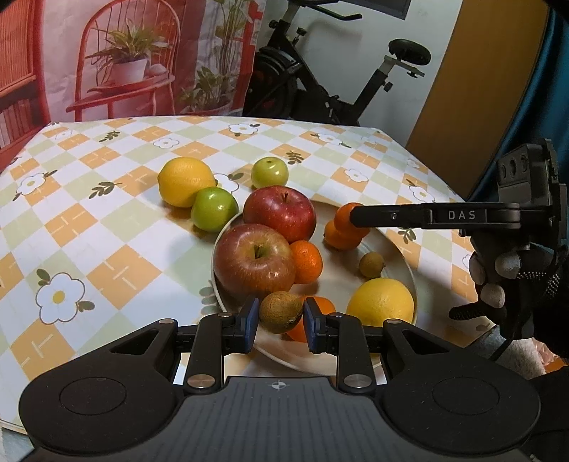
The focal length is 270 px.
[request] Which one is closer to the lens, point (400, 337) or point (152, 58), in this image?
[reply] Point (400, 337)
[request] Looking at this photo, what's the depth of point (283, 76)?
[reply] 121.2 centimetres
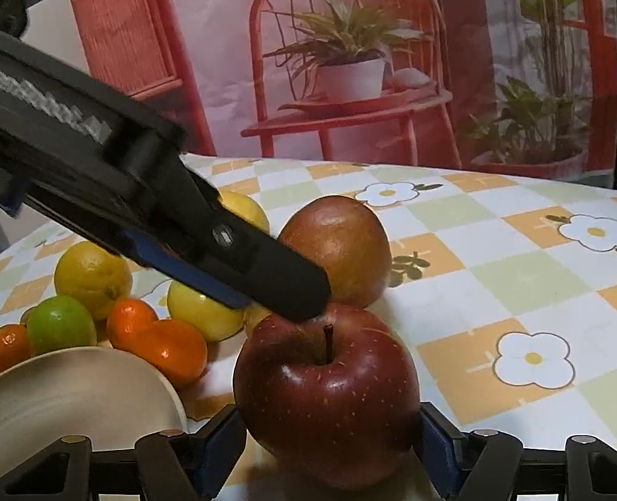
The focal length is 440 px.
[request] Which one is closer to the lens, point (430, 453) or point (615, 224), in this image?
[reply] Point (430, 453)
[request] Looking at this photo, what's the depth of point (338, 41)?
[reply] 86.6 centimetres
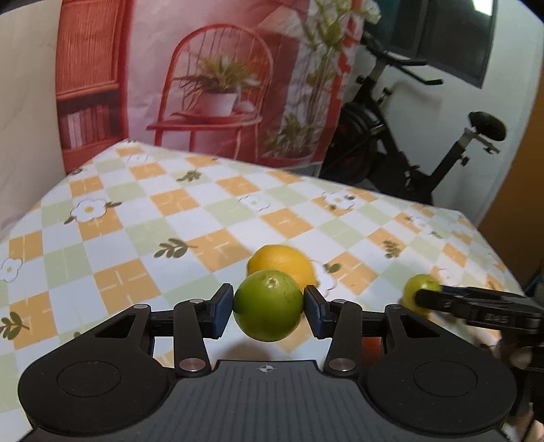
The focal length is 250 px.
[request] Which one is closer to the lens, point (255, 181) or point (75, 222), in this image?
[reply] Point (75, 222)
[request] Looking at this photo, what's the depth of point (129, 77)?
[reply] 54.5 centimetres
